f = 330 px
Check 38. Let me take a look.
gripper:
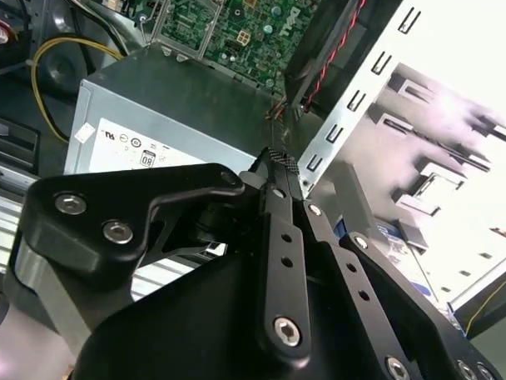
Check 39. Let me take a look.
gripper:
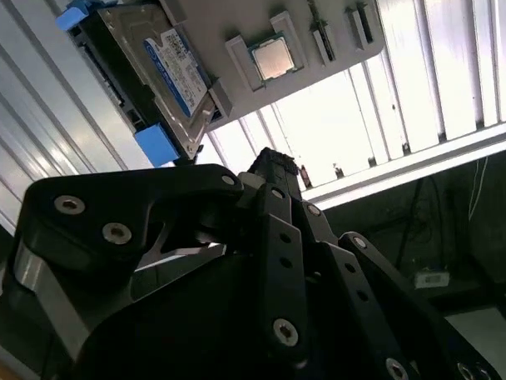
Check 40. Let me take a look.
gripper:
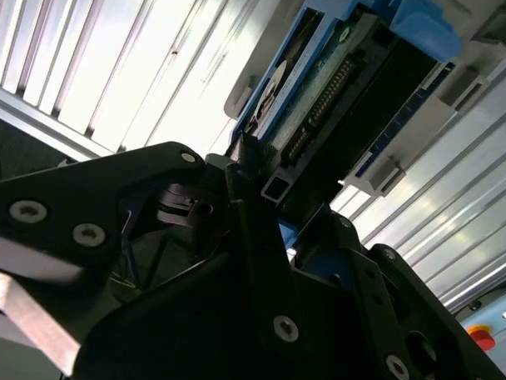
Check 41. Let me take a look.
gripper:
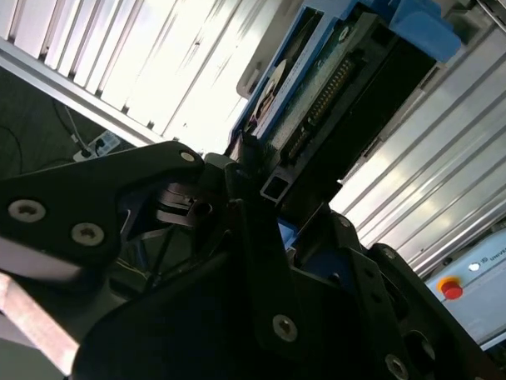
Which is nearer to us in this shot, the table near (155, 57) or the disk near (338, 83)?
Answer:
the disk
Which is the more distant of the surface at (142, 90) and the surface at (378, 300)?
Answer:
the surface at (142, 90)
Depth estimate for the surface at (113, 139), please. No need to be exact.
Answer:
roughly 1.37 meters
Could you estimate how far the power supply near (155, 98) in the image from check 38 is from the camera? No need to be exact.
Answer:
roughly 0.22 meters
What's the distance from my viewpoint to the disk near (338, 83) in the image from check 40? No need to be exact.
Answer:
roughly 0.11 meters
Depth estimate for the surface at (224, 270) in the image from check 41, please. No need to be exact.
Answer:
roughly 0.08 meters
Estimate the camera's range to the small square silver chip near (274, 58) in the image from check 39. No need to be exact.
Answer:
roughly 0.31 meters
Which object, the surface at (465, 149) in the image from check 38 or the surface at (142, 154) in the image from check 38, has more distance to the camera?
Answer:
the surface at (465, 149) in the image from check 38
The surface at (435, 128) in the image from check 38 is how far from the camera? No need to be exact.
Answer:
roughly 0.36 meters
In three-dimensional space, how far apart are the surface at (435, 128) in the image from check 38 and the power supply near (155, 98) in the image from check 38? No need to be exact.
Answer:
roughly 0.30 meters
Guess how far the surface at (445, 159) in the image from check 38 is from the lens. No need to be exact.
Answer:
roughly 0.38 meters
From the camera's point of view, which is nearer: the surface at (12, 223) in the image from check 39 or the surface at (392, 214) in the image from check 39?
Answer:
the surface at (12, 223) in the image from check 39
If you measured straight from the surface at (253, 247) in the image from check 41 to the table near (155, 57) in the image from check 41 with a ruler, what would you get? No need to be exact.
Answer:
roughly 0.40 meters
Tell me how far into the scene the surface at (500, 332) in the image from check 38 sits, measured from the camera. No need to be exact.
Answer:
roughly 1.72 meters
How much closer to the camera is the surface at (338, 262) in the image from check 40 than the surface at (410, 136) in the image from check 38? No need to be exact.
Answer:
0.26 meters
